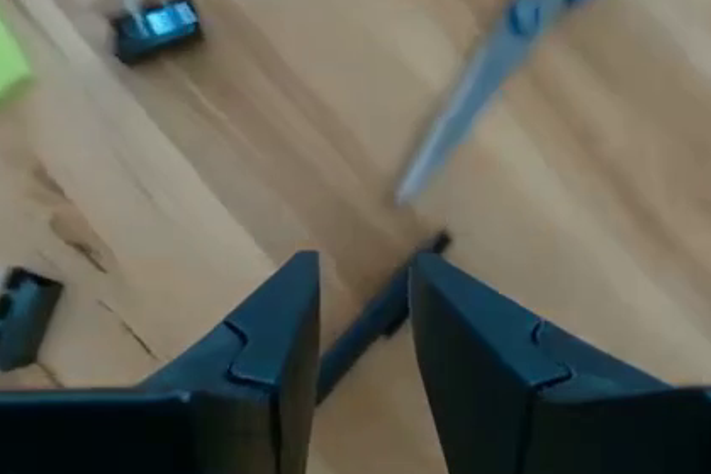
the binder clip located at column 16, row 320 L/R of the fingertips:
Left
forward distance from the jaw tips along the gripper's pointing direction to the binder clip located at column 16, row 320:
2.8 inches
